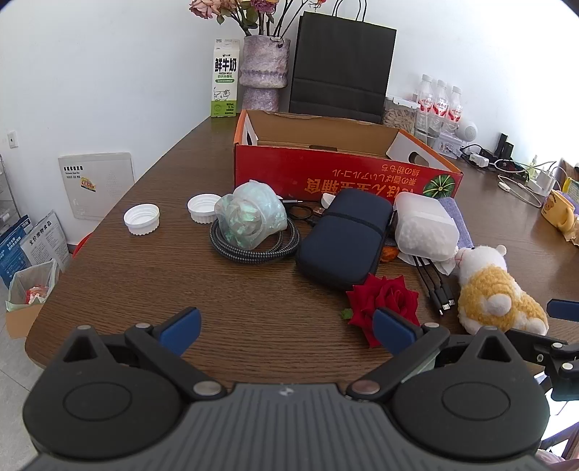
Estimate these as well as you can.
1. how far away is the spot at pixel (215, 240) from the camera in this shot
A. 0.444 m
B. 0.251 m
B
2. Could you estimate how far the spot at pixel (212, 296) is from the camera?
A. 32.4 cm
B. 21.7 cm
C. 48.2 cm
B
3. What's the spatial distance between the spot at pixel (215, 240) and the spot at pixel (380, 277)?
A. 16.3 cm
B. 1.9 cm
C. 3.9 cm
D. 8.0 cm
A
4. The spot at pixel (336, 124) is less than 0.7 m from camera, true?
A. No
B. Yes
B
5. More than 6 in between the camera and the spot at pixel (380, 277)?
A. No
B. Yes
B
